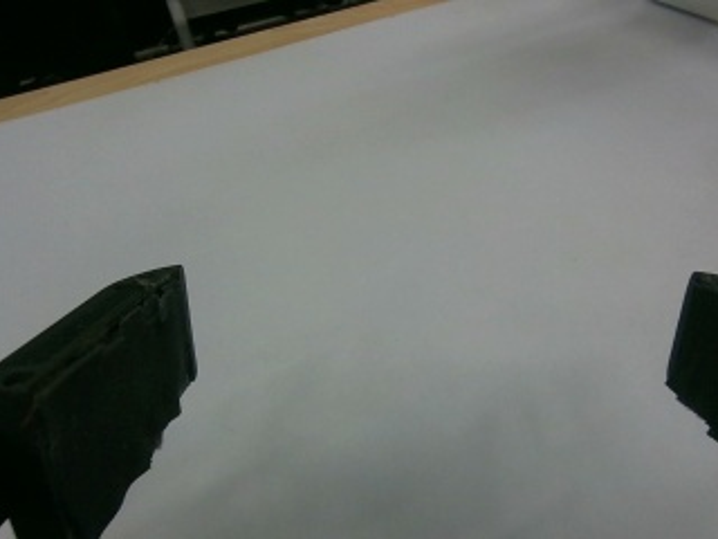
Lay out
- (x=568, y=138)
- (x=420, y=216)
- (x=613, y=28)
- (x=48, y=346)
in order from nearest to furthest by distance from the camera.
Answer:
(x=48, y=346) → (x=420, y=216) → (x=568, y=138) → (x=613, y=28)

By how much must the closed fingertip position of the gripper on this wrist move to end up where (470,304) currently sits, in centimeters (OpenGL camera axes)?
(2.9, -0.6, -8.2)

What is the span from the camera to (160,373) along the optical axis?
0.080 metres

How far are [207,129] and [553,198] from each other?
210 mm

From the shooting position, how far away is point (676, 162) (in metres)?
0.244

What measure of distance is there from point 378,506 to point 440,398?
4.1cm

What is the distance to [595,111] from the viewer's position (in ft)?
0.933

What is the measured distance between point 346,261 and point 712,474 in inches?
5.95

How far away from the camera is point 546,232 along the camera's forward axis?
0.218 metres

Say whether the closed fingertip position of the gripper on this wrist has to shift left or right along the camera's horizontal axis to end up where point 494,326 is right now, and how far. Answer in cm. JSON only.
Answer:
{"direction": "right", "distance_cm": 3.7}

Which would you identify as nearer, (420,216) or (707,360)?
(707,360)

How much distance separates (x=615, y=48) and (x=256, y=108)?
257 mm

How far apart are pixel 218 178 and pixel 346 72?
0.446 ft

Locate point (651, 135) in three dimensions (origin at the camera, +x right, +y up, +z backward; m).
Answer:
(0.164, 0.075, -0.263)

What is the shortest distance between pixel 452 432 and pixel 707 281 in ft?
0.327

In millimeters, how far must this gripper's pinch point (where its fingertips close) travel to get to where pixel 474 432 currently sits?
68

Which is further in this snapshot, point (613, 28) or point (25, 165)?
point (613, 28)

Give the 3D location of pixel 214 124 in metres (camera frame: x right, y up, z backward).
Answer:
(-0.091, 0.091, -0.313)

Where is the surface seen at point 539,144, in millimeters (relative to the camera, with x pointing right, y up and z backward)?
(101, 69, -266)

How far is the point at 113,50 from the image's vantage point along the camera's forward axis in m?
1.510

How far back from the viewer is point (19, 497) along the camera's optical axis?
0.196ft

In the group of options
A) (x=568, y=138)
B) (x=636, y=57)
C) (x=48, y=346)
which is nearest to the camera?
(x=48, y=346)

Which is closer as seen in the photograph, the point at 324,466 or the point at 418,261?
the point at 324,466

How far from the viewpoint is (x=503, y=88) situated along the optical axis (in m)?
0.312

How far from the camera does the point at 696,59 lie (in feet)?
1.043

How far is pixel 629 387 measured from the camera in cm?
16.3

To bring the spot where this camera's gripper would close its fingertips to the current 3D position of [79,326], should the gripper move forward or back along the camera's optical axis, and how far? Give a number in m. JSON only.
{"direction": "back", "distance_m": 0.044}
